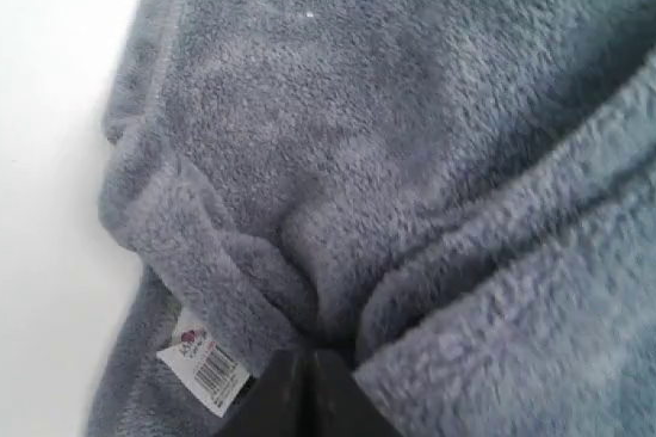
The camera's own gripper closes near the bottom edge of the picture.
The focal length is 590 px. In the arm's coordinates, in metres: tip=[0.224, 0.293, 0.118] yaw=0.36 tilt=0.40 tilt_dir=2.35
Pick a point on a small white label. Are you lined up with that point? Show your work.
Small white label: pixel (211, 374)
Spot straight below the gripper: (344, 344)
Error right in the picture ~ -0.052 m
Error up in the picture ~ -0.013 m
Picture right, in the arm's axes = (cos(yaw), sin(yaw)) = (cos(0.36), sin(0.36)) = (0.936, 0.352)
Picture up, in the arm's axes = (-sin(yaw), cos(yaw)) = (-0.352, 0.936)
Move = error right * picture right + error up * picture up = -0.052 * (0.936, 0.352) + (-0.013) * (-0.352, 0.936) = (-0.044, -0.030) m
Target = tip + move = (0.224, 0.293) + (-0.044, -0.030) = (0.180, 0.263) m
Length of the move = sqrt((-0.044)**2 + (-0.030)**2) = 0.053 m
Lined up (within 0.02 m)? 0.053 >= 0.02, so no
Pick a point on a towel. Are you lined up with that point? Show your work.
Towel: pixel (424, 188)
Spot straight below the gripper: (344, 344)
Error right in the picture ~ 0.026 m
Error up in the picture ~ 0.055 m
Picture right, in the arm's axes = (cos(yaw), sin(yaw)) = (cos(0.36), sin(0.36)) = (0.936, 0.352)
Picture up, in the arm's axes = (-sin(yaw), cos(yaw)) = (-0.352, 0.936)
Move = error right * picture right + error up * picture up = 0.026 * (0.936, 0.352) + 0.055 * (-0.352, 0.936) = (0.005, 0.061) m
Target = tip + move = (0.224, 0.293) + (0.005, 0.061) = (0.229, 0.354) m
Length of the move = sqrt(0.005**2 + 0.061**2) = 0.061 m
Lined up (within 0.02 m)? 0.061 >= 0.02, so no
